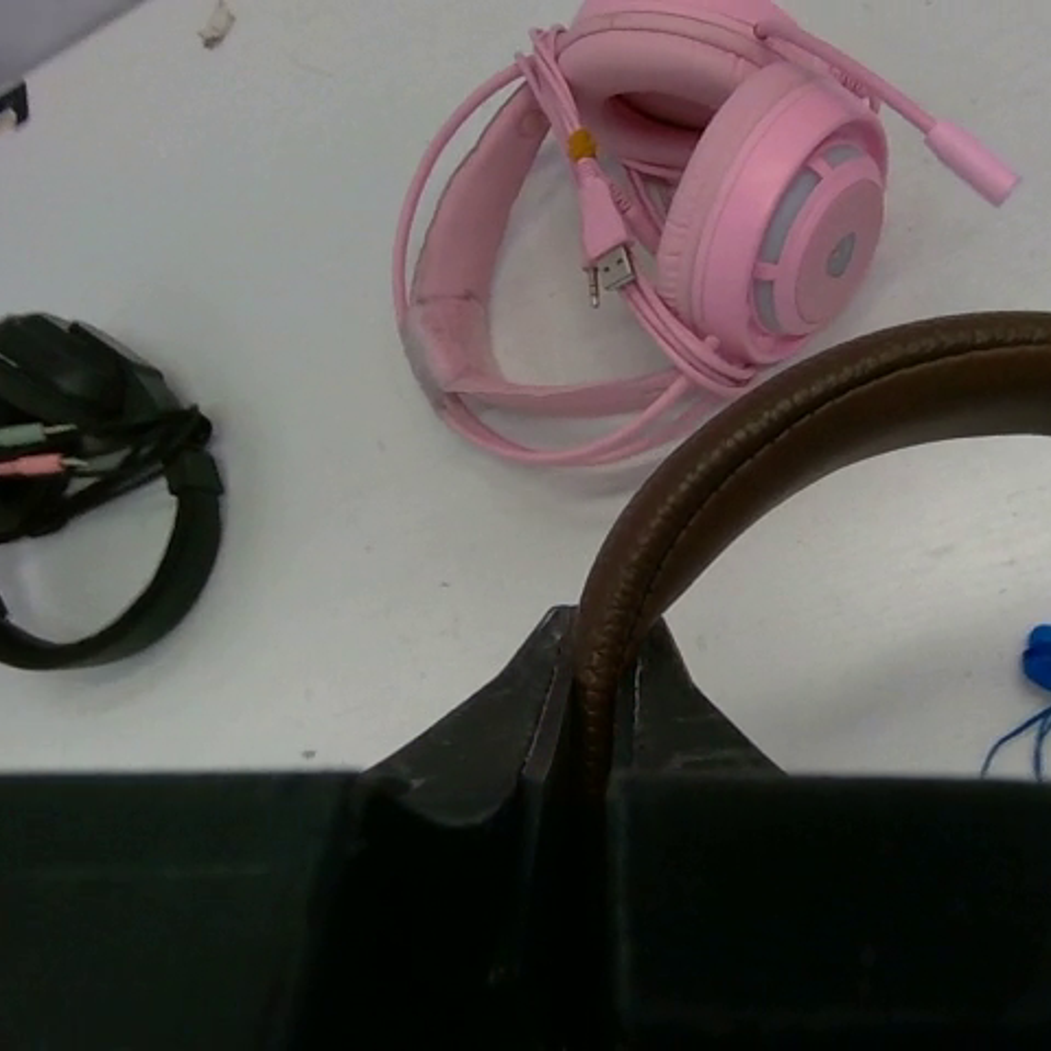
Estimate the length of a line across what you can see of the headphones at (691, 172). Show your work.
Actual span ≈ 21.2 cm
Edges: (417, 374), (849, 57)
Span in pixels = sqrt((849 - 417)^2 + (374 - 57)^2) = 536 px
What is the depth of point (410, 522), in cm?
41.3
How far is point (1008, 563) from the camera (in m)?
0.327
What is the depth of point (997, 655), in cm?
32.2
